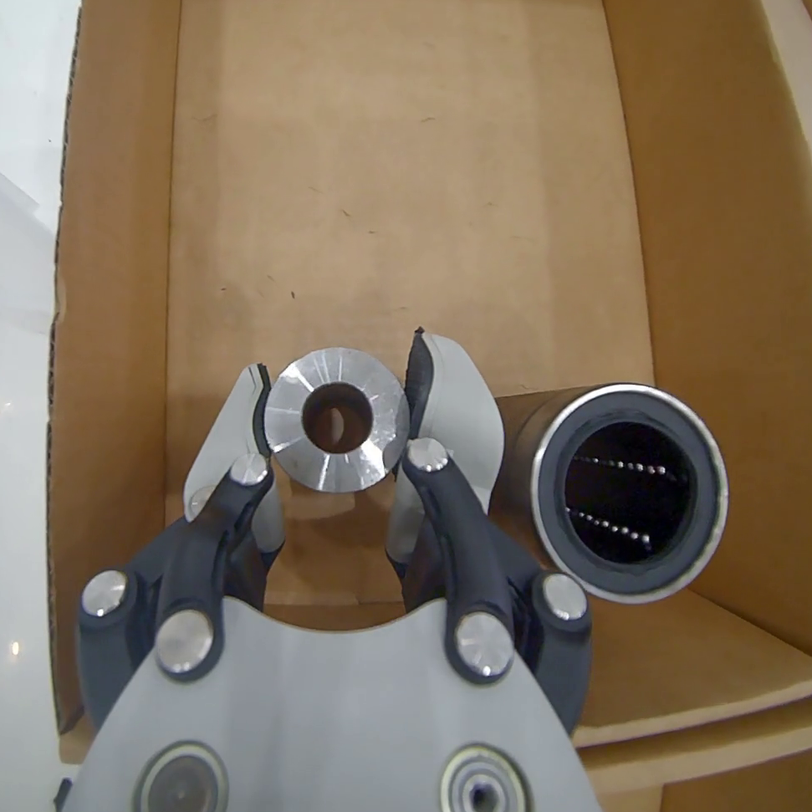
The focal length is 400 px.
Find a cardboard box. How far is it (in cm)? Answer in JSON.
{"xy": [579, 163], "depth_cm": 17.3}
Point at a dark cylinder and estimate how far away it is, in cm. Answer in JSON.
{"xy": [654, 531], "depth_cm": 9.9}
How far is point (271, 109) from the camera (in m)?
0.169
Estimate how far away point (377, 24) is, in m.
0.175
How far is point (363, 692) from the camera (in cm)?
5.2
